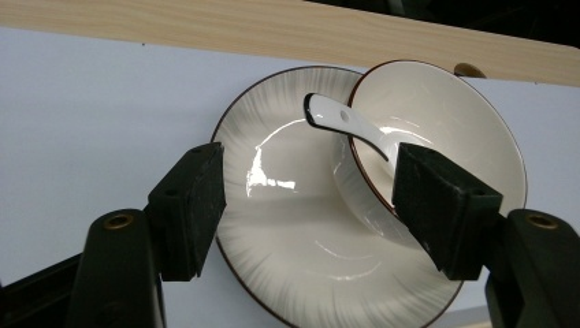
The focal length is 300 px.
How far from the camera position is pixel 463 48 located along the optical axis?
0.370 metres

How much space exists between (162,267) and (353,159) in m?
0.099

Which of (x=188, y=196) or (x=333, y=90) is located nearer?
(x=188, y=196)

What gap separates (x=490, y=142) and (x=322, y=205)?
0.115 m

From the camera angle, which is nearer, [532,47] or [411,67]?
[411,67]

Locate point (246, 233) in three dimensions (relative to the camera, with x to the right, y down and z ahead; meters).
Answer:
(-0.026, 0.041, 0.179)

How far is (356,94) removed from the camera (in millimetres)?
163

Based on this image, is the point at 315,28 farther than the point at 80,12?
Yes

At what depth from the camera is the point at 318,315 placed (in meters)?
0.164

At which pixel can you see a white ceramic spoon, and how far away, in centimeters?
(345, 125), 13.7 centimeters

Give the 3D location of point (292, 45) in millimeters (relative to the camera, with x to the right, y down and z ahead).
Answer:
(2, -117, 293)

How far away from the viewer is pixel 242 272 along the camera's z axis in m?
0.155

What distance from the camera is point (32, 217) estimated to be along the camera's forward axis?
160 mm

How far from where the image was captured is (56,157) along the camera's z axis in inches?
6.88

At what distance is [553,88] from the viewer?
34.2 cm

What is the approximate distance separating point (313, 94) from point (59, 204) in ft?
0.506

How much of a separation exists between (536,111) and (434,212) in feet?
1.101

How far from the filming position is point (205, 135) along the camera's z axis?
208 mm
